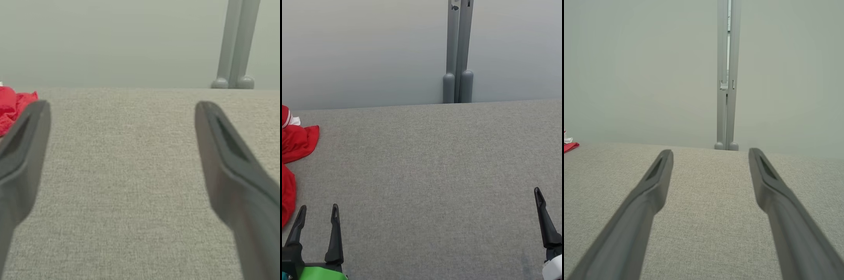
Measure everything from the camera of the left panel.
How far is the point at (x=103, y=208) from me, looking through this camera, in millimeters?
Roughly 279 mm.
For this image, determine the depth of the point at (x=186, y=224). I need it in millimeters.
Roughly 273 mm.
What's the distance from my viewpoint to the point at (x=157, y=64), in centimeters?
Roughly 76.8 cm.
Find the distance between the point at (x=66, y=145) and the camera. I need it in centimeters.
Roughly 34.1 cm.
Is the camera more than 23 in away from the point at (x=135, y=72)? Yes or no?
Yes.
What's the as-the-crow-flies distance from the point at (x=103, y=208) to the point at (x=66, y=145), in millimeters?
Roughly 88 mm.
